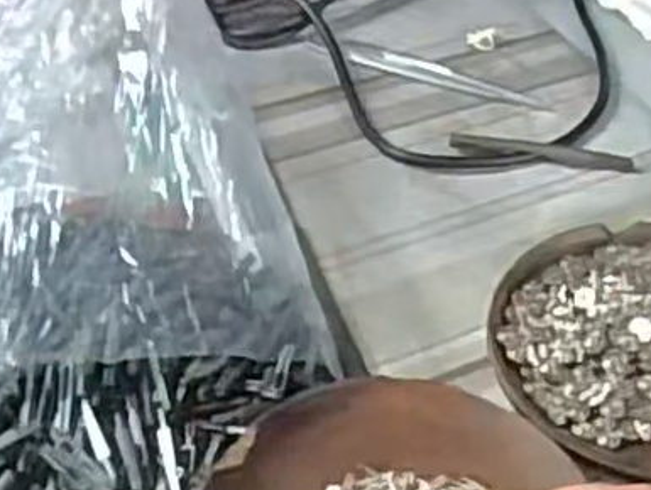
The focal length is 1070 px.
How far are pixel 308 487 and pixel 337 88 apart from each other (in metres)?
0.229

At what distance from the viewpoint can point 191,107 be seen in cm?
40.0

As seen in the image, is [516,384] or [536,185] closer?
[516,384]

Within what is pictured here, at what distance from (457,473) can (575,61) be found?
261 millimetres

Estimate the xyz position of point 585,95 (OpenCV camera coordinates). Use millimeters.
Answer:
(123, -70, 496)

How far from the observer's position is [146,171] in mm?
382

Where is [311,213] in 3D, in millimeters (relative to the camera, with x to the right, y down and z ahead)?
(-5, -13, 439)

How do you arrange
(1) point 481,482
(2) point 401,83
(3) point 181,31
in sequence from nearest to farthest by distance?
(1) point 481,482 < (3) point 181,31 < (2) point 401,83

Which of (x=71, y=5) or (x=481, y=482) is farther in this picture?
(x=71, y=5)

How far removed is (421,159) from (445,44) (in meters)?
0.094

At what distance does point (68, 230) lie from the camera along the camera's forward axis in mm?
369

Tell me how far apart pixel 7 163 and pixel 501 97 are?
0.749 feet

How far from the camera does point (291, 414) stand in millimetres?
342

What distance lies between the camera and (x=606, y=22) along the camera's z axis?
542 mm

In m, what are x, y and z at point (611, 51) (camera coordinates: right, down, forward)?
(0.142, -0.096, 0.523)

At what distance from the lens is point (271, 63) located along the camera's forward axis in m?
0.524

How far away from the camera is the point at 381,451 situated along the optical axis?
337 mm

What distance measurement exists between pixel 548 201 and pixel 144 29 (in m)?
0.176

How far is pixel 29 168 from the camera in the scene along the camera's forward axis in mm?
378

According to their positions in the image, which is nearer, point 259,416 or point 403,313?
point 259,416

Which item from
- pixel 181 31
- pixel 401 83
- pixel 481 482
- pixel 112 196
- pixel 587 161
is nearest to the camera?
pixel 481 482

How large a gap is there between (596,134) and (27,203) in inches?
9.66

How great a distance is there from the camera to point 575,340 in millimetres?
360
